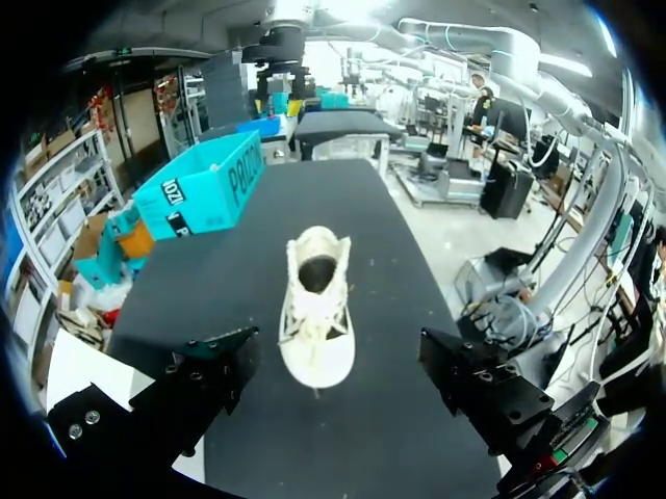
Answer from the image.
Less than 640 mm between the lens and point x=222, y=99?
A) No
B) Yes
A)
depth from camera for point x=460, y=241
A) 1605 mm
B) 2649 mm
A)
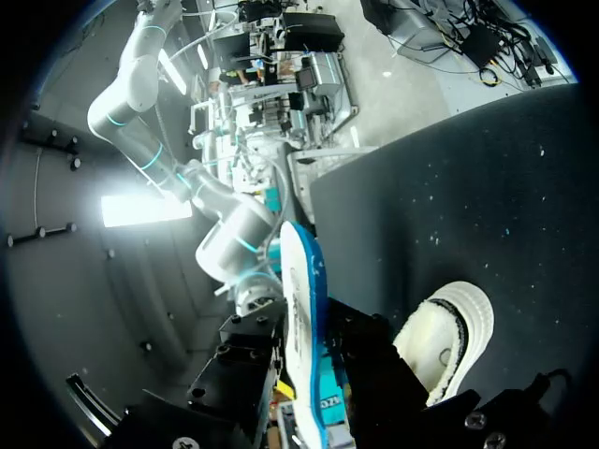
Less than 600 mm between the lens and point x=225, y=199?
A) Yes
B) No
A)
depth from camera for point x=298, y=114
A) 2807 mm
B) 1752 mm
A)
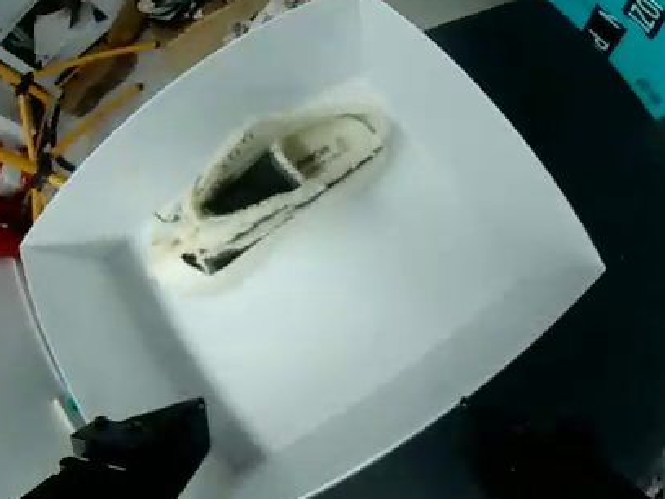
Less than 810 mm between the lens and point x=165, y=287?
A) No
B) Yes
B)
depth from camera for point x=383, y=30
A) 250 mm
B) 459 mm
A)
